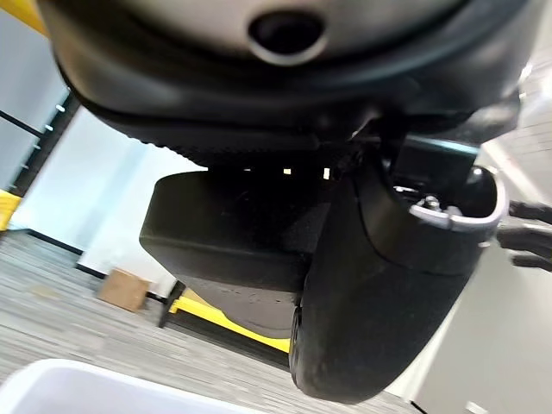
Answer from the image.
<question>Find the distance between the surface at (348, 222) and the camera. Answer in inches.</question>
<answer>3.1</answer>
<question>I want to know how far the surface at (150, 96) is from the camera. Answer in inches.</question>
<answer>2.2</answer>
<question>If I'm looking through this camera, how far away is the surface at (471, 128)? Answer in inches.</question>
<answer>2.5</answer>
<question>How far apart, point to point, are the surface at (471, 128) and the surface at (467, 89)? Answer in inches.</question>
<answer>0.6</answer>
